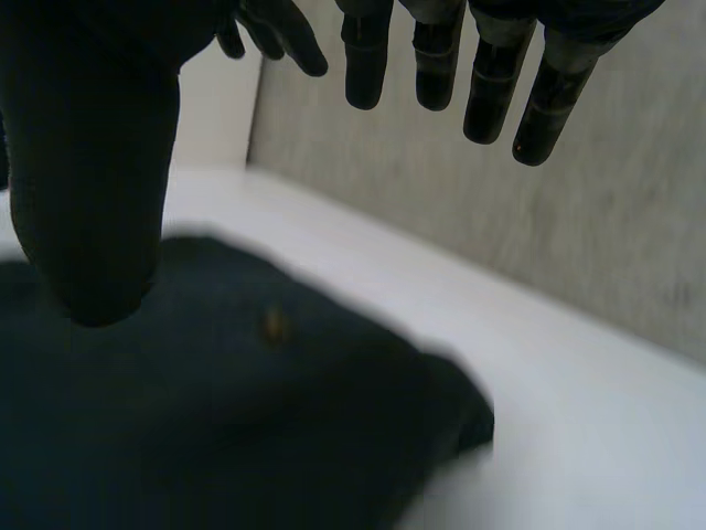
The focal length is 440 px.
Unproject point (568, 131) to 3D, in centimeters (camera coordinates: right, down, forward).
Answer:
(28.0, -16.5, 55.0)

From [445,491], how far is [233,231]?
0.44 metres

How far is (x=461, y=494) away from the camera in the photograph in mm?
336

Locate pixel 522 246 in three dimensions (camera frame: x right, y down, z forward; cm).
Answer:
(24.2, -2.0, 60.7)

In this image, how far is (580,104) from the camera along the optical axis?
21.15 inches

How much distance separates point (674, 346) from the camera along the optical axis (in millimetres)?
510

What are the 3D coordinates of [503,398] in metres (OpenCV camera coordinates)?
(0.152, 0.134, 0.425)

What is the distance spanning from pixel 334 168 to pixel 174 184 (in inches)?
11.09

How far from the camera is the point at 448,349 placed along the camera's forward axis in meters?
0.47

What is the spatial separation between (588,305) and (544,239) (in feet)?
0.34

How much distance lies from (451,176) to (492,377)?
12.83 inches

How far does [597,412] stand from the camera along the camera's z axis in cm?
42.5

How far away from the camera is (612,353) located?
50.5 centimetres

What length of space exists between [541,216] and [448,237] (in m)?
0.14

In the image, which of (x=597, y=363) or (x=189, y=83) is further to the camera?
(x=189, y=83)

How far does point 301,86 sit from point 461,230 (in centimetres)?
41.4

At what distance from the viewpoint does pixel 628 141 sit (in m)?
0.51

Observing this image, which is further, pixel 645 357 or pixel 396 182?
pixel 396 182

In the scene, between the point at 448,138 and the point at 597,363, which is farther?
the point at 448,138

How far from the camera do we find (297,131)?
843 mm

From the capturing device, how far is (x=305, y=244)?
2.075 feet
